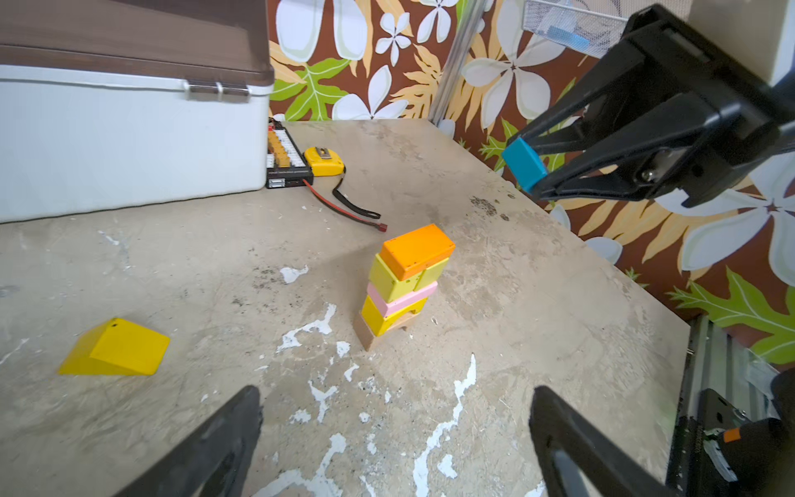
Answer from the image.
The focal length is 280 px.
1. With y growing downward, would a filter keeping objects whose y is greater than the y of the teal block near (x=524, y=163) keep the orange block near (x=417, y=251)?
yes
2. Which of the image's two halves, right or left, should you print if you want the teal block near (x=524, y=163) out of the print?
left
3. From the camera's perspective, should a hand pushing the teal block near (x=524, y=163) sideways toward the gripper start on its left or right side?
right
